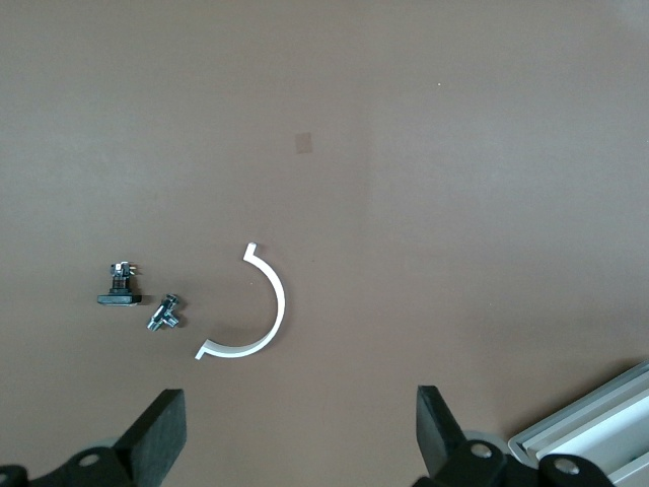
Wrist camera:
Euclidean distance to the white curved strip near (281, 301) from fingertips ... 43 centimetres
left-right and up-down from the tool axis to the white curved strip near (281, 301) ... 6 centimetres left / 6 centimetres down
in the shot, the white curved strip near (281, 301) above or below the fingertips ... above
